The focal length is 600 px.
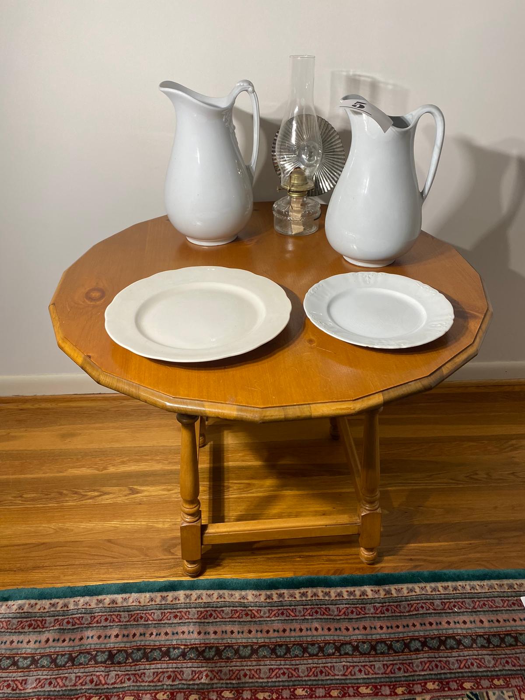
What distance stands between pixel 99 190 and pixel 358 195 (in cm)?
79

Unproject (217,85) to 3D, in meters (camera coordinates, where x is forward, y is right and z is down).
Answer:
(1.47, -0.11, -0.64)

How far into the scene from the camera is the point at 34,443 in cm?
172

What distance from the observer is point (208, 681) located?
3.69ft

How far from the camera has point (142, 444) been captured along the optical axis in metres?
1.71

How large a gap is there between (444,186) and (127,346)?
1.10 meters

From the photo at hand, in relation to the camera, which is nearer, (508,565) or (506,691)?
(506,691)

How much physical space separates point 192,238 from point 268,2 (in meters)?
0.58

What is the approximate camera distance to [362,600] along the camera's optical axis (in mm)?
1271

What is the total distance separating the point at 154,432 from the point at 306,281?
0.80 metres

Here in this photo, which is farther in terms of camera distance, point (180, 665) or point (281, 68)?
point (281, 68)

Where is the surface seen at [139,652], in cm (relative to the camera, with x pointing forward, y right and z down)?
(117, -24, 59)

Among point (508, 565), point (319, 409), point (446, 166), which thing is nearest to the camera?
point (319, 409)

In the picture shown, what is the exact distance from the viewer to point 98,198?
5.34 feet

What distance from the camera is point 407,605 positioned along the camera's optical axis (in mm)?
1259

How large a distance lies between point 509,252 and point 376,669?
1.20m

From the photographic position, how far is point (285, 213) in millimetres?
1367

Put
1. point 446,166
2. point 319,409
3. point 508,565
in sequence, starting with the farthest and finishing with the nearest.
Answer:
point 446,166 → point 508,565 → point 319,409

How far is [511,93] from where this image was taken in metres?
1.54

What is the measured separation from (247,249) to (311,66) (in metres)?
0.42

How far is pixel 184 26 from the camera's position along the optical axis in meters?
1.41

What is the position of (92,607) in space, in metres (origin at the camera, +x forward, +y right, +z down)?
(1.26, -0.35, 0.54)

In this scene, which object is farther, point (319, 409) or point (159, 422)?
point (159, 422)
